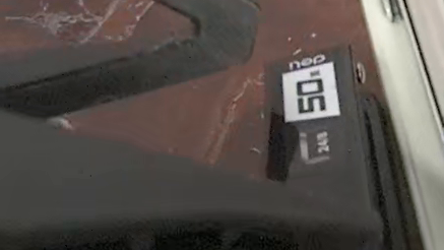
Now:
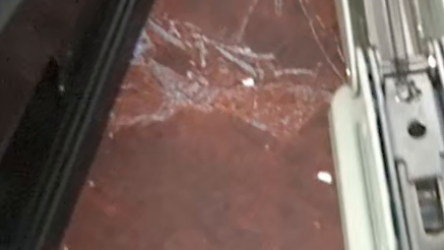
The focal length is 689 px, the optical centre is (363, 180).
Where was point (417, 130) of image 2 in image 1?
out of view
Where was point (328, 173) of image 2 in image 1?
out of view
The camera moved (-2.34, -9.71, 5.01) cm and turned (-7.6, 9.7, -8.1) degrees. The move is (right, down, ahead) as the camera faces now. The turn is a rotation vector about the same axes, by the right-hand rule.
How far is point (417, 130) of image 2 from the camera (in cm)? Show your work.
In image 1: out of view, so can't triangulate
Depth by eye ≈ 14.6 cm
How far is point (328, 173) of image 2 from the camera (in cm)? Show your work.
In image 1: out of view, so can't triangulate
Depth by eye ≈ 16.8 cm
